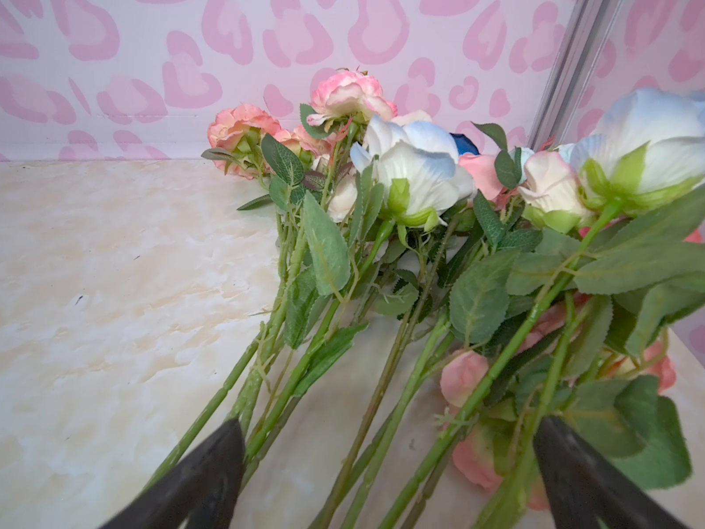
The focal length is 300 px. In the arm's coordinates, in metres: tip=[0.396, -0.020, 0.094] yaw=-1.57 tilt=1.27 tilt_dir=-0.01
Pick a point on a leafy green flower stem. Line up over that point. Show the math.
Leafy green flower stem: at (614, 206)
Spot straight below the gripper: (382, 497)
Gap right in the image: about 0.137 m
Gap up in the image: about 0.118 m
Image right, in the arm's axes = (cos(yaw), sin(yaw)) = (cos(-1.57), sin(-1.57)) = (0.001, -1.000)
Image up, in the arm's axes = (-sin(yaw), cos(yaw)) = (1.000, 0.001)
Move = gap right * image right + gap up * image up = 0.137 * (0.001, -1.000) + 0.118 * (1.000, 0.001) = (0.118, -0.137) m
Target = tip + move = (0.396, -0.020) + (0.118, -0.137) = (0.514, -0.157) m
Length of the move = sqrt(0.118^2 + (-0.137)^2) = 0.181 m
Lined up to begin with (within 0.02 m)? 0.181 >= 0.02, so no
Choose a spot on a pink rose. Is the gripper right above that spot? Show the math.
Pink rose: at (350, 92)
Spot straight below the gripper: (382, 497)
Gap right in the image: about -0.031 m
Gap up in the image: about 0.238 m
Image right, in the arm's axes = (cos(yaw), sin(yaw)) = (cos(-1.57), sin(-1.57)) = (0.001, -1.000)
Image up, in the arm's axes = (-sin(yaw), cos(yaw)) = (1.000, 0.001)
Move = gap right * image right + gap up * image up = -0.031 * (0.001, -1.000) + 0.238 * (1.000, 0.001) = (0.238, 0.031) m
Target = tip + move = (0.396, -0.020) + (0.238, 0.031) = (0.634, 0.011) m
Length of the move = sqrt(0.238^2 + 0.031^2) = 0.240 m
Lined up (within 0.02 m)? 0.240 >= 0.02, so no
